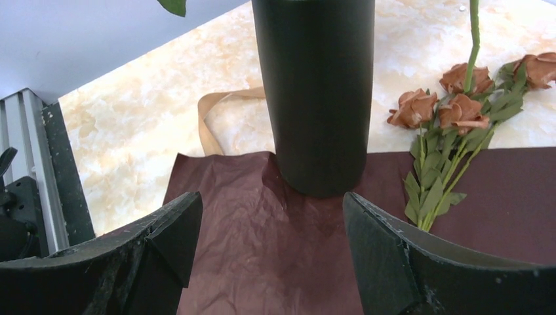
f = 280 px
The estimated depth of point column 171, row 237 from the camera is 106 mm.
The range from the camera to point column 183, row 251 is 119 mm.
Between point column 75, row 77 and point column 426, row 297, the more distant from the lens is point column 75, row 77.
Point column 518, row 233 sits 263 mm from the camera.
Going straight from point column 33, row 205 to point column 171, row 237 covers 362 mm.
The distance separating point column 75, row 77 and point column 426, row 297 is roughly 631 mm.
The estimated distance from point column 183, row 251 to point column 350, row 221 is 79 mm.
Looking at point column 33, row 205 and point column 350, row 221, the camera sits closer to point column 350, row 221.
